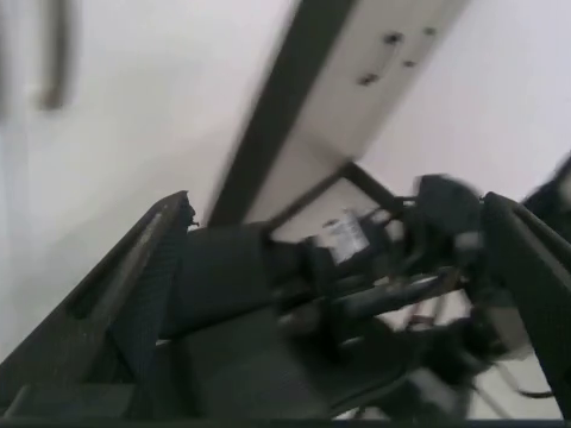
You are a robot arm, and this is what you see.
How far off is pixel (x=218, y=58) from whoever took this picture in cm?
42.5
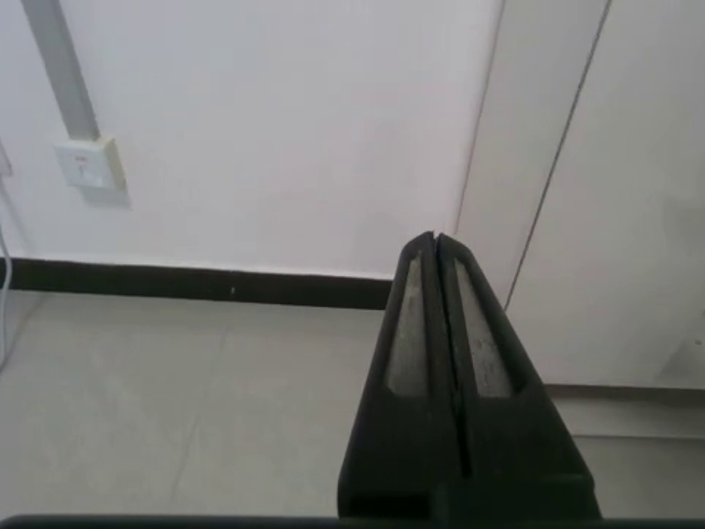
How far off is pixel (x=243, y=31) from whoever took this picture in cm?
65.2
